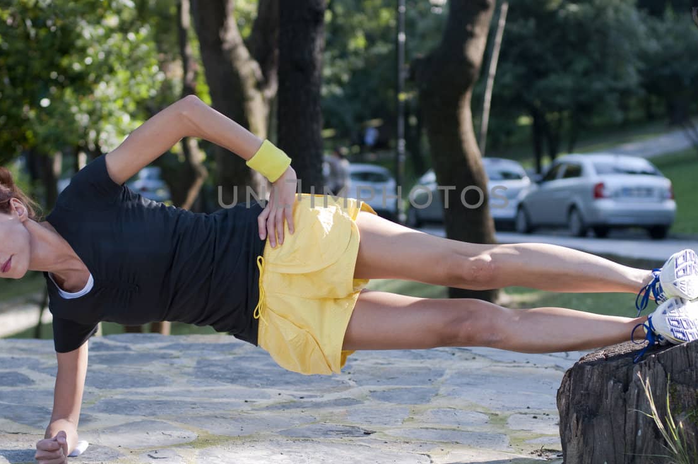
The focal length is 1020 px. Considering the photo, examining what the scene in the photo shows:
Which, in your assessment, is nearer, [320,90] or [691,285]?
[691,285]

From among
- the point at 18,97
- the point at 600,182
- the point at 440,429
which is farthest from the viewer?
the point at 600,182

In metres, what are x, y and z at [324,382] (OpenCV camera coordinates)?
(-0.14, 0.90, 6.11)

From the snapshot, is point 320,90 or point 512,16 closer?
point 320,90

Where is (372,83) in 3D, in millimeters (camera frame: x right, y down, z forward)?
(991, -6208, 42383)

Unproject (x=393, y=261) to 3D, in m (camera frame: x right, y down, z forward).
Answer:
(0.17, 0.11, 3.86)

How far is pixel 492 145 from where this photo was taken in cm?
4516

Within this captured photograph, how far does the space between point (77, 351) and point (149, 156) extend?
0.91 metres

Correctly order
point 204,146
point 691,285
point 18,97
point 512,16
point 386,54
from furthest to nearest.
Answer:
point 386,54, point 512,16, point 204,146, point 18,97, point 691,285

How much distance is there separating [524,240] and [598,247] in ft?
13.6

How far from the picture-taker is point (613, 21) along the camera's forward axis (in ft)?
111

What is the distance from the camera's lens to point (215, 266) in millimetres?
3897

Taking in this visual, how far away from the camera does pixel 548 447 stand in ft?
14.8

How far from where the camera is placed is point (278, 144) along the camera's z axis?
28.2 ft

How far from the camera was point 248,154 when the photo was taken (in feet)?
12.9

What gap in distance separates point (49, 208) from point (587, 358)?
2085 cm

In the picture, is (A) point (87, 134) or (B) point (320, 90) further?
(A) point (87, 134)

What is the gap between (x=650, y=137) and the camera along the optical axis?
42268 mm

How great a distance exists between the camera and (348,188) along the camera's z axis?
25151 millimetres

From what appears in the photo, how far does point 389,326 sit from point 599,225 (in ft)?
53.2

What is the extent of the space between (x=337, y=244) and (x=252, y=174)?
7.71 metres

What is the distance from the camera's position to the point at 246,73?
37.7ft

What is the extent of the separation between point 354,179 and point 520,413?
24808mm
